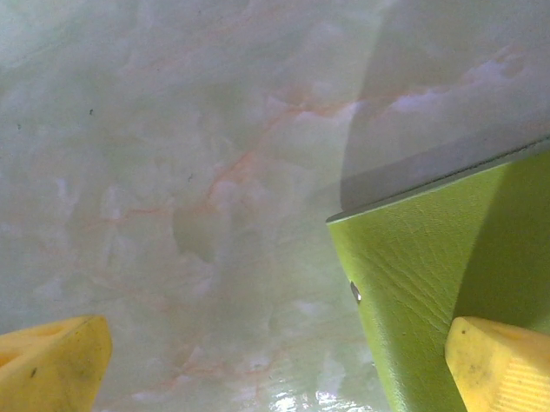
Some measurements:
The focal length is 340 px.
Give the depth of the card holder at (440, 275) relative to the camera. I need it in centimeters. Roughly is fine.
9
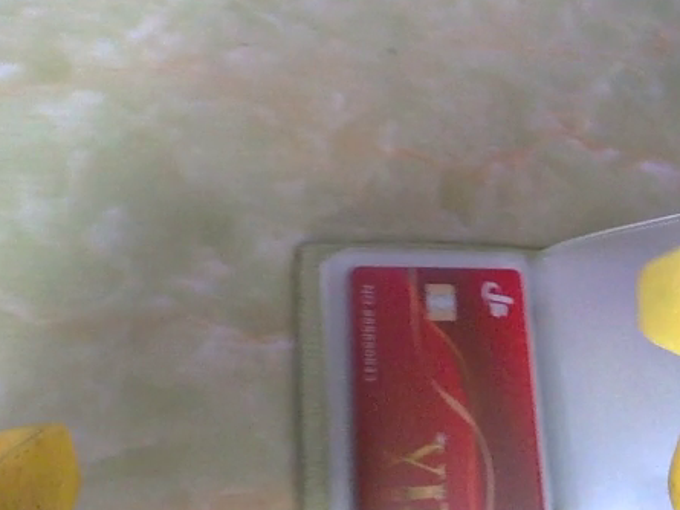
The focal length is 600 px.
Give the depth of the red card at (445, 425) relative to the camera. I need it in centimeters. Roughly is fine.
17
